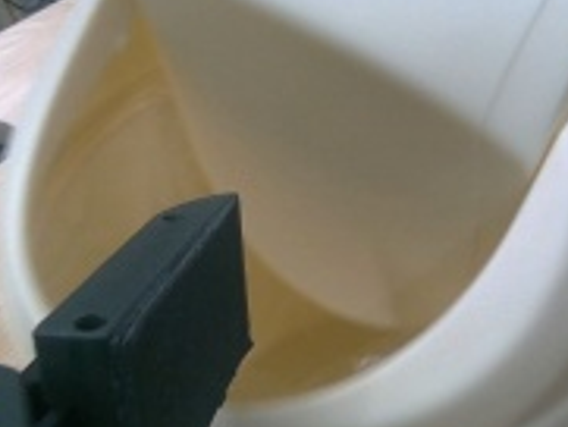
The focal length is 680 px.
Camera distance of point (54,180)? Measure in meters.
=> 0.147 m
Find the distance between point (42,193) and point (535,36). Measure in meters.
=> 0.097 m
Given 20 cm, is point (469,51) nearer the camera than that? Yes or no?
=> yes
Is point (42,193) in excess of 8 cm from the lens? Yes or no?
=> yes
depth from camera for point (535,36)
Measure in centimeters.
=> 8.8 cm
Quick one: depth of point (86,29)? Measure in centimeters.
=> 14.4 cm
